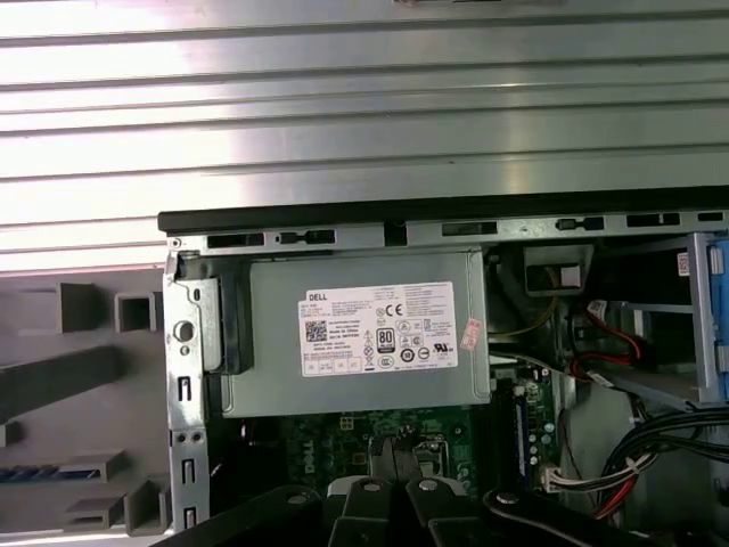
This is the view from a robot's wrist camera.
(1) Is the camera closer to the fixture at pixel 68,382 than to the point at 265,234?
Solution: No.
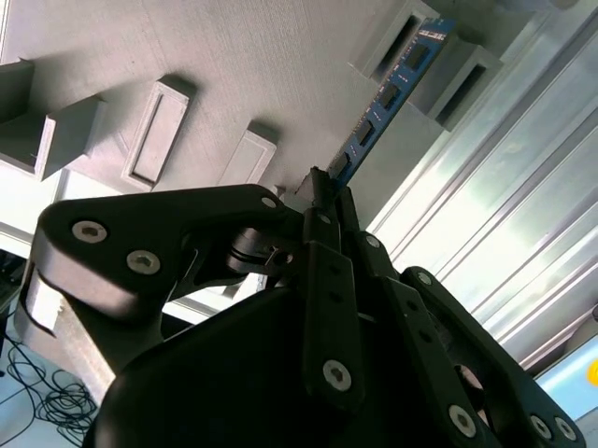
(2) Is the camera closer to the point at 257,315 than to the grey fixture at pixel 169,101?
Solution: Yes.
